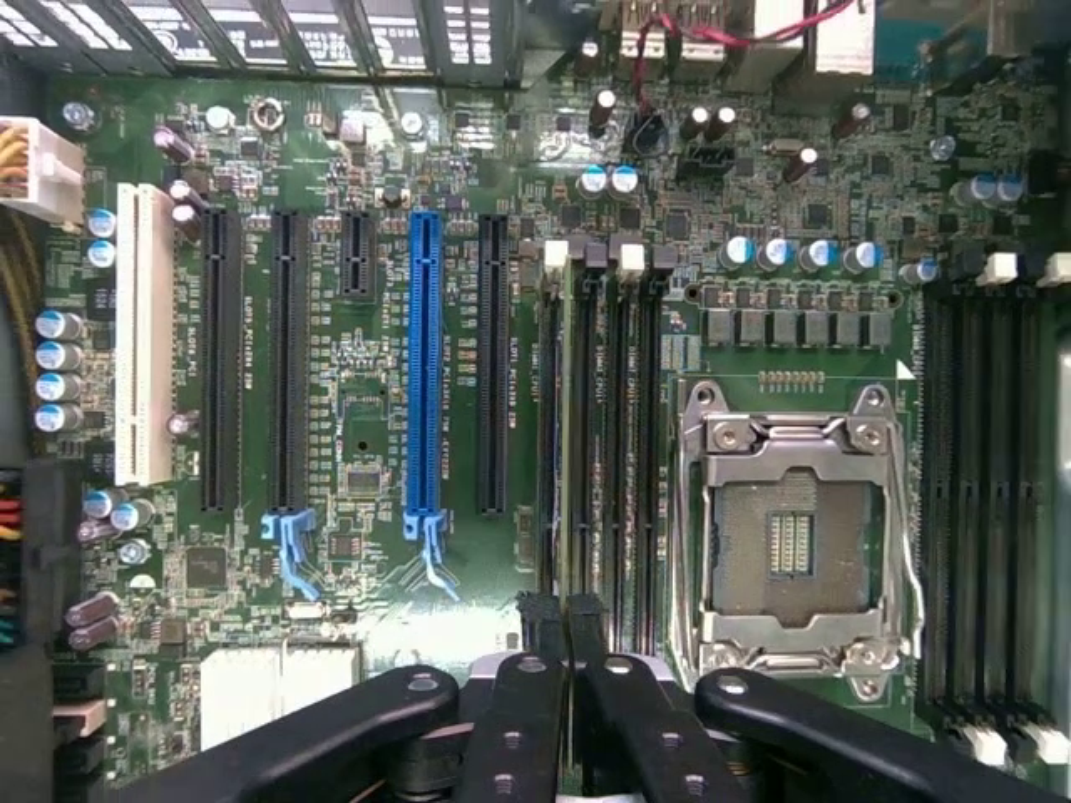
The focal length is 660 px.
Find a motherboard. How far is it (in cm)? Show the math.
Pixel: (429, 358)
Edge pixels: (47, 431), (926, 417)
Size in pixels = √((926 - 47)² + (431 - 417)²) = 879 px
Actual size ≈ 27.3 cm
Depth = focal length · actual size / size in pixels = 660 · 27.3 / 879 = 20.5 cm
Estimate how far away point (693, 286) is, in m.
0.209
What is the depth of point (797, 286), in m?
0.211
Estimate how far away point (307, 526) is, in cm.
20.0
